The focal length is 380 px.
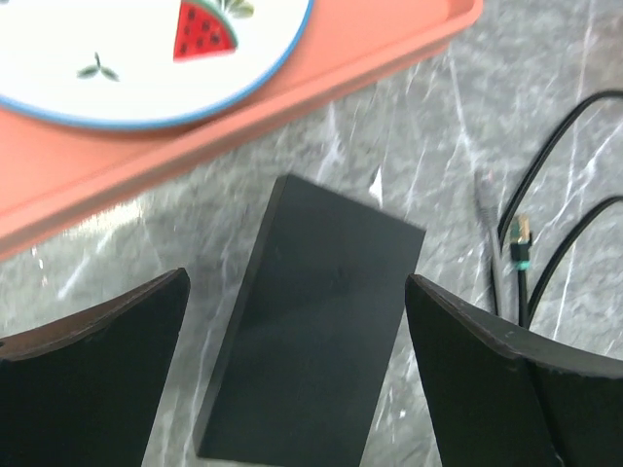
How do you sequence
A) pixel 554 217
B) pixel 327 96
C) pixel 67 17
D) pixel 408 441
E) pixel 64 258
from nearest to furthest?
1. pixel 67 17
2. pixel 64 258
3. pixel 327 96
4. pixel 408 441
5. pixel 554 217

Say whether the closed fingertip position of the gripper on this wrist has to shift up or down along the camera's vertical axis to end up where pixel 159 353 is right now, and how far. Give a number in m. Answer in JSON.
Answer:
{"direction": "down", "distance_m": 0.021}

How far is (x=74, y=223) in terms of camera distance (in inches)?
7.54

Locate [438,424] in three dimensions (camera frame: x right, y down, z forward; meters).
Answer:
(0.037, 0.055, 0.110)

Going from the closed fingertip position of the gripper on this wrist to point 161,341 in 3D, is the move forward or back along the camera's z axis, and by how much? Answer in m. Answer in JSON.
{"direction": "back", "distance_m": 0.024}

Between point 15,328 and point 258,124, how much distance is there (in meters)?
0.16

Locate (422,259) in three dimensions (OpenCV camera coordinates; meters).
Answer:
(0.082, 0.017, 0.276)

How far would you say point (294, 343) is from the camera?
0.21m

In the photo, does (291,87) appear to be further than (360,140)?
No

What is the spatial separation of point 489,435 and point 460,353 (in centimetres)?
1.9

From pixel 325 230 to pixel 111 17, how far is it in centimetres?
14.7

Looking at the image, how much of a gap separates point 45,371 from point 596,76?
0.46 m

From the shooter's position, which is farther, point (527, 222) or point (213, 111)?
point (527, 222)

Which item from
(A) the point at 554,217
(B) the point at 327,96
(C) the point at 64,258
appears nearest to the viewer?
(C) the point at 64,258

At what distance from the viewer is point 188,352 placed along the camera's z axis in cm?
21.5

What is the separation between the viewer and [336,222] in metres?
0.22

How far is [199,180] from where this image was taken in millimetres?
217

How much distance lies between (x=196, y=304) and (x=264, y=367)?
52mm

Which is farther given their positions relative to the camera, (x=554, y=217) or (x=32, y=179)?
(x=554, y=217)

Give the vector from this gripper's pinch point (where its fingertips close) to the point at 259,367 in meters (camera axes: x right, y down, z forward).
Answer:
(-0.021, 0.053, 0.056)

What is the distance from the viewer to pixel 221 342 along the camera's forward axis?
222 mm

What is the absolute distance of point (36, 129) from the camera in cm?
17.3

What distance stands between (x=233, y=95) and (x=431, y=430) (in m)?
0.27

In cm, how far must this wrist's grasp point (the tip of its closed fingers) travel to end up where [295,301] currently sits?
6.6

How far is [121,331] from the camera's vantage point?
3.89 inches

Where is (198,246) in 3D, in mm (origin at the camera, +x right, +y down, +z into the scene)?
(-64, 6, 217)

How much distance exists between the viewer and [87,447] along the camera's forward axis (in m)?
0.09
